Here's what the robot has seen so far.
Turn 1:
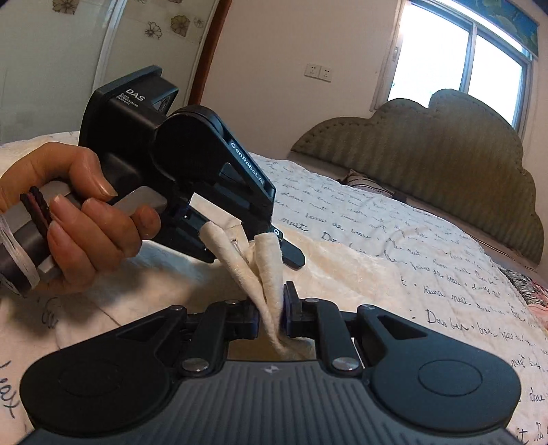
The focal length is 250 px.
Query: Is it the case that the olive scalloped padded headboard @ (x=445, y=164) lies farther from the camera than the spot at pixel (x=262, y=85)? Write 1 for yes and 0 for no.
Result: 0
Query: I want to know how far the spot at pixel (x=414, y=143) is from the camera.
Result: Around 4.4 ft.
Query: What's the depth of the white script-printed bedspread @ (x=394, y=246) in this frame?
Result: 1.3 ft.
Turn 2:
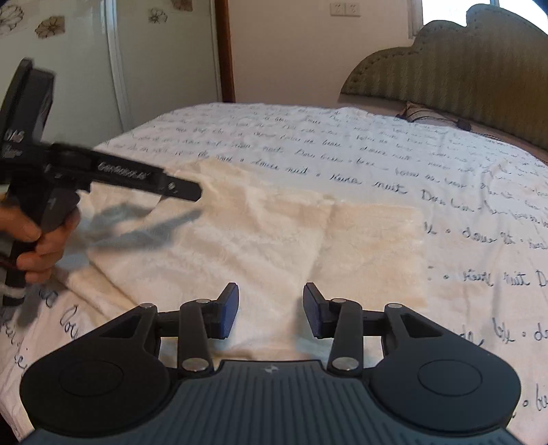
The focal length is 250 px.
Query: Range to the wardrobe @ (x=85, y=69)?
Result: About 2.1 ft from the camera.
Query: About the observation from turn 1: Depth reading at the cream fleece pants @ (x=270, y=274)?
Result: I'd estimate 0.4 ft.
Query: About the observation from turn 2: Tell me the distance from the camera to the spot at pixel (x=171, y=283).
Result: About 0.6 ft from the camera.
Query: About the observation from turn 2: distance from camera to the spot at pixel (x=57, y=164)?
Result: Maybe 0.4 ft.
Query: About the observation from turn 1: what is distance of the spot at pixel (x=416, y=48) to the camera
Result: Looks like 4.0 ft.
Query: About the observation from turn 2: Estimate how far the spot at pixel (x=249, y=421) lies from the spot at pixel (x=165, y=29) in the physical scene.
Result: About 5.0 ft, straight-line.
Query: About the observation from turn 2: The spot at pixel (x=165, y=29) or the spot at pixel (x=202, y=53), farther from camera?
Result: Farther: the spot at pixel (x=202, y=53)
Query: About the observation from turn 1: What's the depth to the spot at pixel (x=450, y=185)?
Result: The spot at pixel (x=450, y=185) sits about 4.4 ft away.
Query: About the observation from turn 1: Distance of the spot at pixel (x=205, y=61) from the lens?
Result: The spot at pixel (x=205, y=61) sits about 5.0 ft away.
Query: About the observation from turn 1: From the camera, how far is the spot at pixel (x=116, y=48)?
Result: Close to 2.7 ft.
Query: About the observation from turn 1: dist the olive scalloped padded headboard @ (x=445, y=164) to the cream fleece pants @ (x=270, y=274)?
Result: Roughly 5.5 ft.
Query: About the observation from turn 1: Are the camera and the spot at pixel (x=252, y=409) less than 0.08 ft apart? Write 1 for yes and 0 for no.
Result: 0
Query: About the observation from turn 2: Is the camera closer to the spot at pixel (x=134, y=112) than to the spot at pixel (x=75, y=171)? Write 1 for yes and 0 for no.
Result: 0
